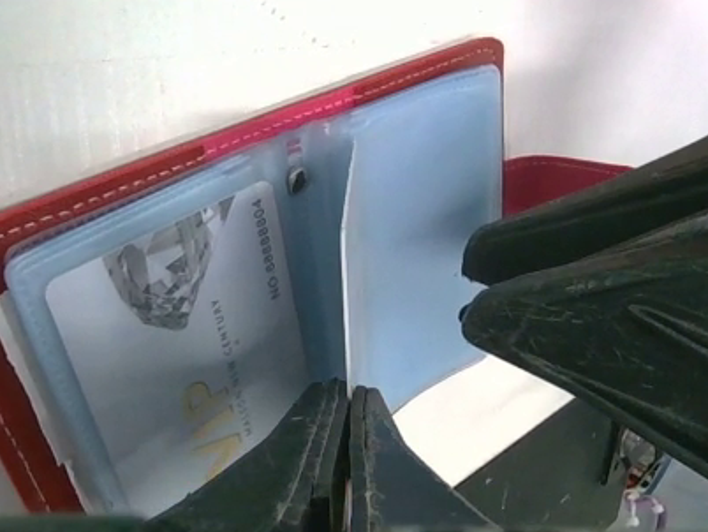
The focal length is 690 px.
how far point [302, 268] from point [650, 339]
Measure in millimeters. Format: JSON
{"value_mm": 80}
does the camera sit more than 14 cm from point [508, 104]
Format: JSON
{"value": true}
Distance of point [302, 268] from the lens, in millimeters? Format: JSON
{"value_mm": 167}
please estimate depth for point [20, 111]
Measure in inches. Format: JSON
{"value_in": 4.6}
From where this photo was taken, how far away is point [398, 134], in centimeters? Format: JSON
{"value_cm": 17.5}
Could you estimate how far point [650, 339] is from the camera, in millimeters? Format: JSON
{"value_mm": 145}
